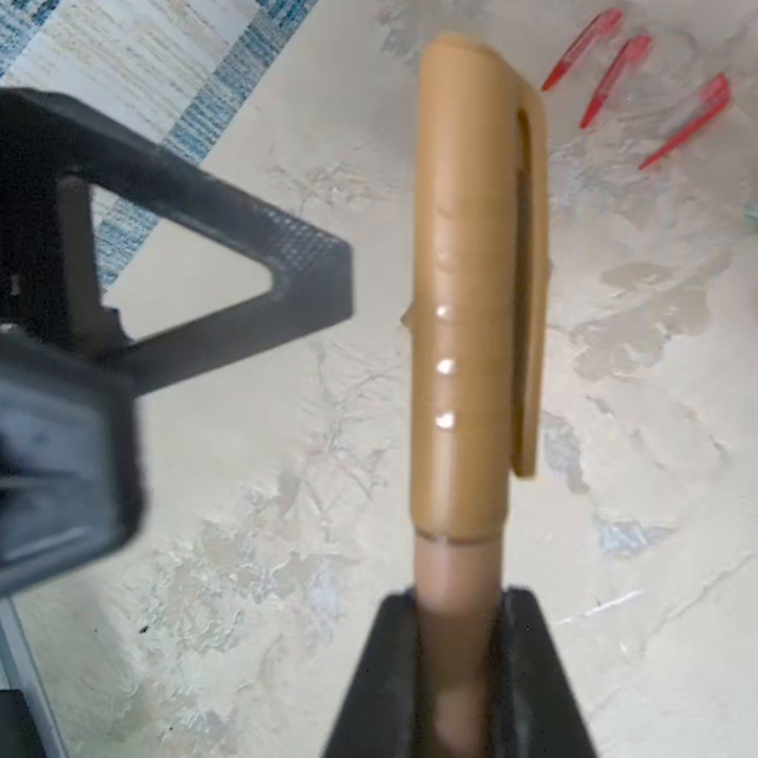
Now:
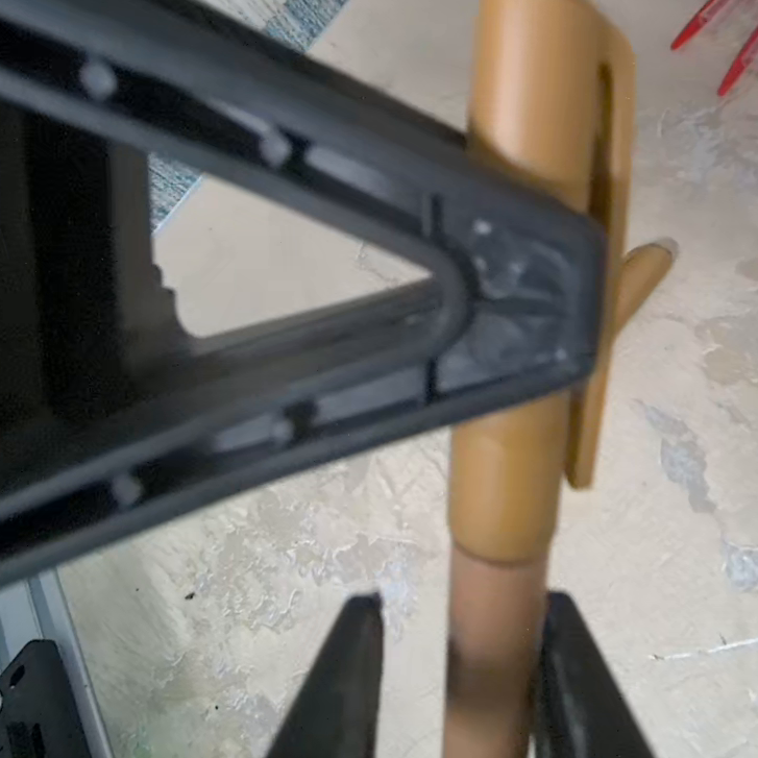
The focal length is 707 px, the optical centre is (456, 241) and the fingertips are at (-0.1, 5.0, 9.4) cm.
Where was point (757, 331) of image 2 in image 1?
[618, 330]
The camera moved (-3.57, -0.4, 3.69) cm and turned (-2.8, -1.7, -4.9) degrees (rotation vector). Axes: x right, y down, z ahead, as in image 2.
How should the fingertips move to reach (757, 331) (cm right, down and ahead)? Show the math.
Same point in image 1: (618, 330)
Lens distortion: small
Corrected for the turn = (618, 330) rotated by (2.8, 1.7, 4.9) degrees = (633, 310)
Disparity in x = 633 − 757 = -124 px
Pixels from centre = 633 − 456 = 177 px
Depth = (focal length × move right − pixels from centre × move ahead) / disparity = (707 × (-3.57) − 177 × 3.69) / (-124) = (-2523.99 − 653.13) / (-124) = -3177.12 / (-124) = 25.6 cm
Right of the camera ≈ 10.9 cm
Down from the camera ≈ 3.0 cm
From the fingertips = (right, down, depth) − fingertips = (10.9, 3.0, 25.6) − (-0.1, 5.0, 9.4) = (11.0, -2.0, 16.2) cm
Between the fingers? no
